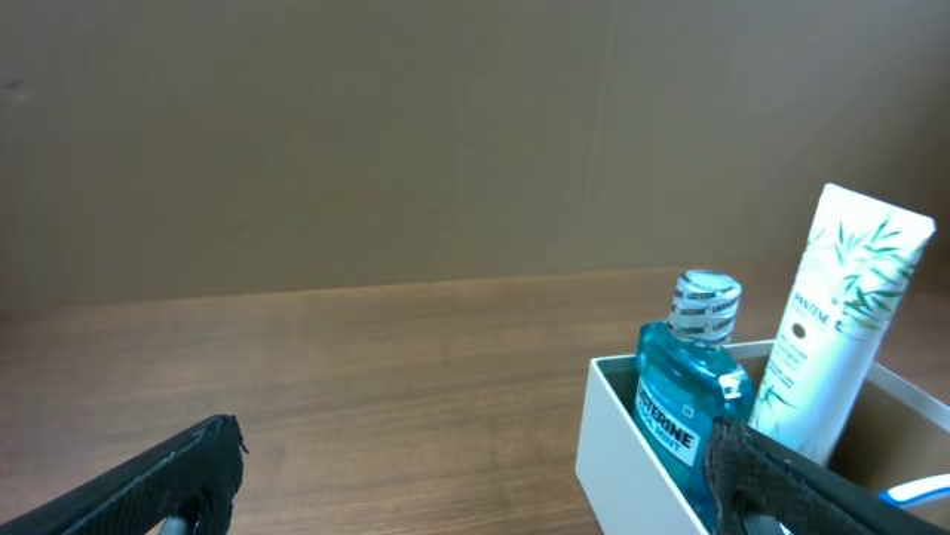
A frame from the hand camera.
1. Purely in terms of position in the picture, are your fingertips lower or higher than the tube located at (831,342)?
lower
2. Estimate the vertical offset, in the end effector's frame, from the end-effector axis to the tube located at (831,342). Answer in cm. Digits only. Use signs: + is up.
-8.7
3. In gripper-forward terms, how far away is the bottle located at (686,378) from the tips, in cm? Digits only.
13.5
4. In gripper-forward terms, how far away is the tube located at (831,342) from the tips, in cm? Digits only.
15.9
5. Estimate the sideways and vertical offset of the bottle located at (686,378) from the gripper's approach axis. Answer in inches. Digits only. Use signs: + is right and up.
+4.5, -3.7
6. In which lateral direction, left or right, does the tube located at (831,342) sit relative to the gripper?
right
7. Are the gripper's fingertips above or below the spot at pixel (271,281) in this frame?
below
